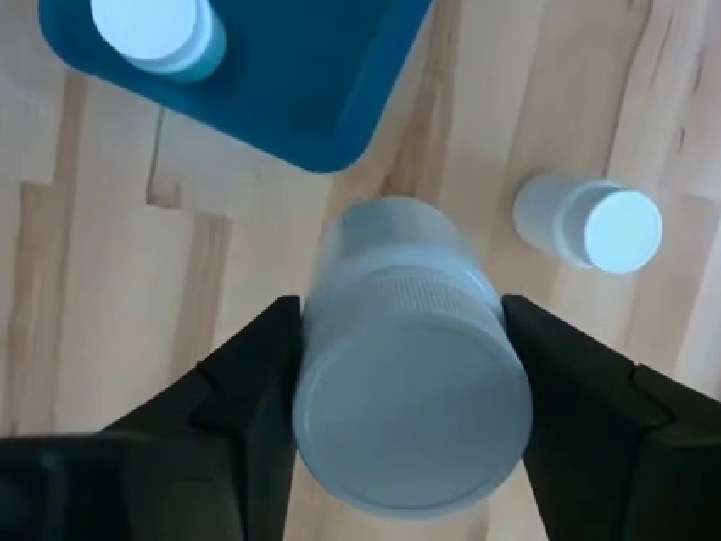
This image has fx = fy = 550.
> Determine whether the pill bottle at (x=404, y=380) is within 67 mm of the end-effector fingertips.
Yes.
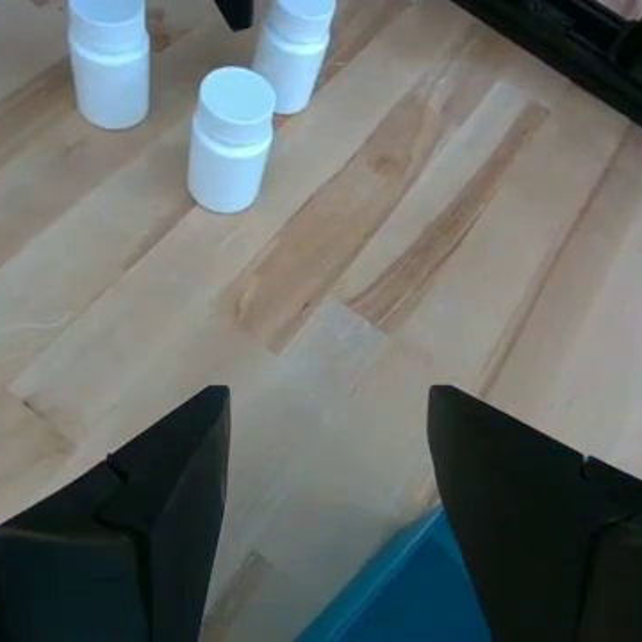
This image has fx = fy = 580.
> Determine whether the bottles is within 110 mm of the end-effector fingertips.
No.
